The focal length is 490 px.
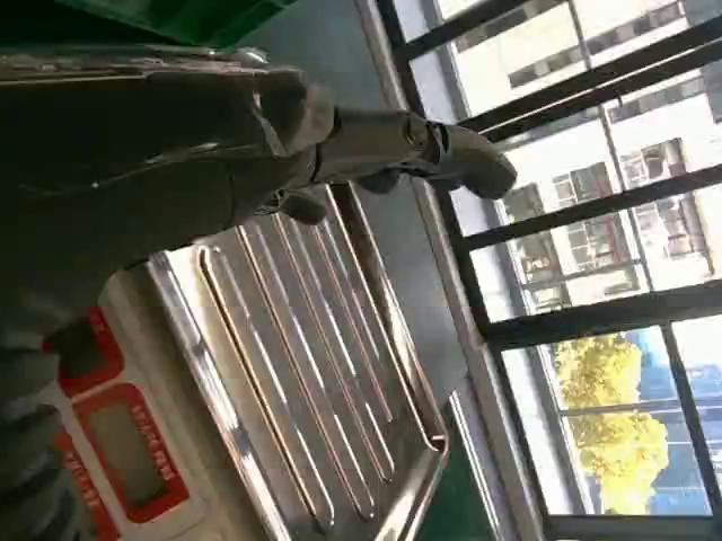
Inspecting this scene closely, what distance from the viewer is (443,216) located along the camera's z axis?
2.883 metres

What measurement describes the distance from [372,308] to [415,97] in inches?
104.58

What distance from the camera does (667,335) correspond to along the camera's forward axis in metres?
2.346

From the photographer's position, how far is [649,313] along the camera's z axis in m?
2.365

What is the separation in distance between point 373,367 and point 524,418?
107.70 inches

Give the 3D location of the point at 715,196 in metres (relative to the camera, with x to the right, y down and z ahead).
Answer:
(1.578, -0.329, 2.131)

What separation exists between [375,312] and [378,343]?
0.091 ft

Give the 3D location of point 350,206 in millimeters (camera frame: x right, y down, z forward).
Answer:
(-10, -56, 426)

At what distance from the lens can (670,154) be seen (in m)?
2.190

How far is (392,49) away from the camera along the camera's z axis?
9.401 ft

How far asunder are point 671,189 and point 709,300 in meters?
0.537

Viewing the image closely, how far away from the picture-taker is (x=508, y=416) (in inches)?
112.17

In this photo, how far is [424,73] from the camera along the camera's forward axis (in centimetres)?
280.6

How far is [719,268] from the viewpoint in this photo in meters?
2.170

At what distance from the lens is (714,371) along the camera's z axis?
2246mm

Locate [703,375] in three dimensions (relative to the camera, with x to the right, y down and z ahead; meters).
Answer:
(1.630, 0.503, 2.277)

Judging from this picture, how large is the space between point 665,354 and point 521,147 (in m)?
1.275

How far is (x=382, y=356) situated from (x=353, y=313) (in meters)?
0.052
